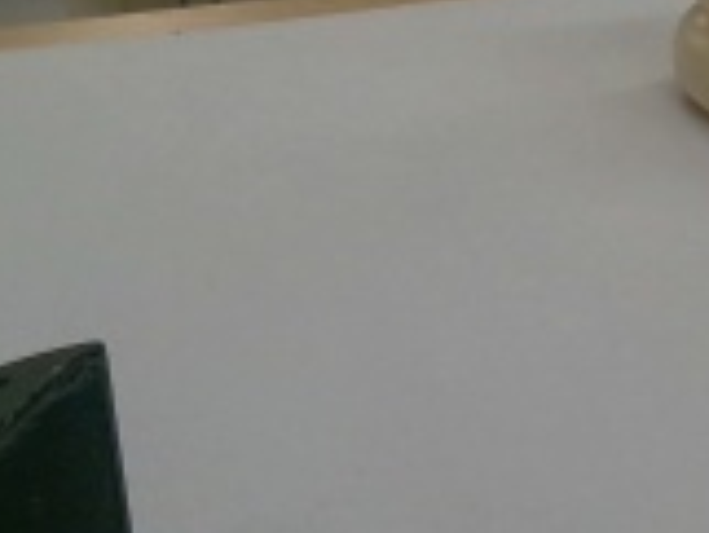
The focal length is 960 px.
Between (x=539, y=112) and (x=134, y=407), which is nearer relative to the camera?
(x=134, y=407)

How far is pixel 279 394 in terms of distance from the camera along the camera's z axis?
0.215m

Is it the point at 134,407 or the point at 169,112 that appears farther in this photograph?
the point at 169,112

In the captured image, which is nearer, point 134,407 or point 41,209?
point 134,407

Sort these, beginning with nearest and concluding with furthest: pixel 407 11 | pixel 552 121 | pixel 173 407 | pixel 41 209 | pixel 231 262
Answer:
pixel 173 407 < pixel 231 262 < pixel 41 209 < pixel 552 121 < pixel 407 11

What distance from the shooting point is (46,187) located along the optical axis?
30.6 cm

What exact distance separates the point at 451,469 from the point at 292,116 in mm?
190

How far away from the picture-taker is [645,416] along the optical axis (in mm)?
203

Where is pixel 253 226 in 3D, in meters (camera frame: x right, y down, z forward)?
(-0.028, -0.011, 0.282)

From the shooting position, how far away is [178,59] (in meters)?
0.403

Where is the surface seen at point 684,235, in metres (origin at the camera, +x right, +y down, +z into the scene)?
(0.097, -0.009, 0.273)

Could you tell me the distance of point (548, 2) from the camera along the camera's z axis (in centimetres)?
47.1

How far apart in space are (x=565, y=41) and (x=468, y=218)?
17.1 cm

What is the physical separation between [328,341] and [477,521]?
68mm

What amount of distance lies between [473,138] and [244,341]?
136 mm

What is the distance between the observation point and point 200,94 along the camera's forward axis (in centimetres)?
36.9

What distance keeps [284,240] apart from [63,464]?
19.4 centimetres

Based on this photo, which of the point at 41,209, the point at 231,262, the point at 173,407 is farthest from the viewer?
the point at 41,209

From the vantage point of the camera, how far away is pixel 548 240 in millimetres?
272

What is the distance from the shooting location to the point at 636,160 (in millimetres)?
316

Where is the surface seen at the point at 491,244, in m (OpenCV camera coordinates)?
(0.039, -0.006, 0.270)

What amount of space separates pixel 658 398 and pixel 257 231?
12.4 centimetres

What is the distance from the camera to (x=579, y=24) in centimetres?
44.0
